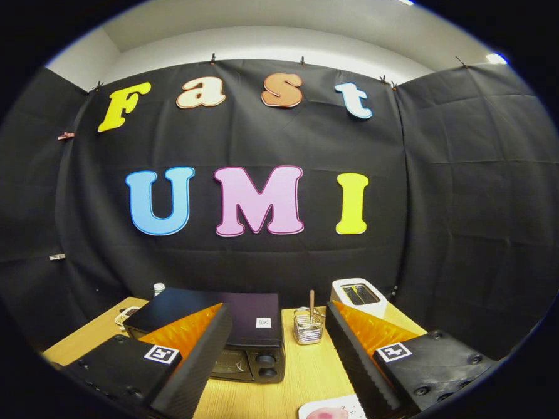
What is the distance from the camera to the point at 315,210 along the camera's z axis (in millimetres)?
865

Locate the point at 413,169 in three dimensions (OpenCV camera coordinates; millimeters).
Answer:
(735, -263, 936)

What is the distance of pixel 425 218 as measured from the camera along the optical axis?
0.874 m

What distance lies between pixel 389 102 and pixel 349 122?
1.385 ft

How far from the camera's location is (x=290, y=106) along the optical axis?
864 millimetres

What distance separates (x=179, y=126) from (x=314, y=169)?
2.146ft

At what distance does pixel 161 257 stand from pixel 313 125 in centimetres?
95.7

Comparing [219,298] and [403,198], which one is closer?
[219,298]

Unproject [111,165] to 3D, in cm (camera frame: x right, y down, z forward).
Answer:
(-80.4, -25.6, 72.0)

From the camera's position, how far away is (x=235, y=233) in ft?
2.659

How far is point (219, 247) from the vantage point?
0.797 m

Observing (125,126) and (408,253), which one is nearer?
(125,126)

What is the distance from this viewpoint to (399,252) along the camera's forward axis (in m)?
0.948

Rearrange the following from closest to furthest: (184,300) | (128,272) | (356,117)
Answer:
1. (184,300)
2. (128,272)
3. (356,117)

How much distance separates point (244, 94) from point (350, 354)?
3.465ft

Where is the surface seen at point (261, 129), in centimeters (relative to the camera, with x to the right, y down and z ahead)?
(-7.8, -40.3, 83.4)

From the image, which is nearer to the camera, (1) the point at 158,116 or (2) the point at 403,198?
(1) the point at 158,116

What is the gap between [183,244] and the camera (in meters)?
0.774

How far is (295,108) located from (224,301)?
3.086ft

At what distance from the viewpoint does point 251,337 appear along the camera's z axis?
28.9 centimetres

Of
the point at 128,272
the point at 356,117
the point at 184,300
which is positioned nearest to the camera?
the point at 184,300

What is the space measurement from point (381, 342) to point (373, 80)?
1500 mm

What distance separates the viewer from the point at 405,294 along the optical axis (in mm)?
911
